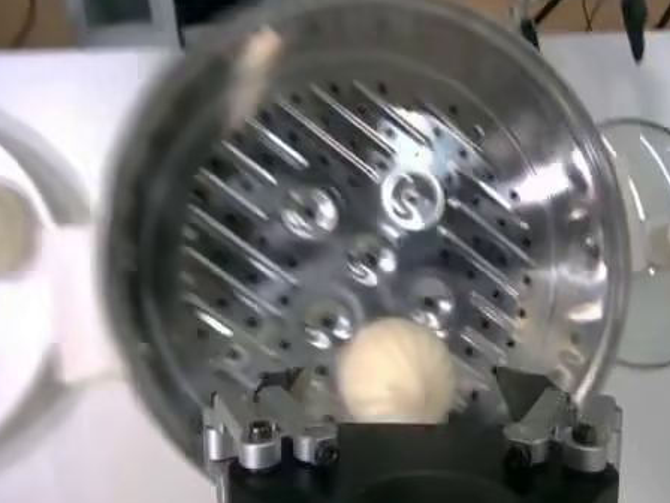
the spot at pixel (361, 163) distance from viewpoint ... 342 millimeters
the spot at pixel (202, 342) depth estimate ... 319 millimeters
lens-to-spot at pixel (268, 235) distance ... 330 millimeters
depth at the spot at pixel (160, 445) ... 440 millimeters
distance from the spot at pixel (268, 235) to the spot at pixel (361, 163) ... 81 millimeters
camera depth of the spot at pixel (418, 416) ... 284 millimeters
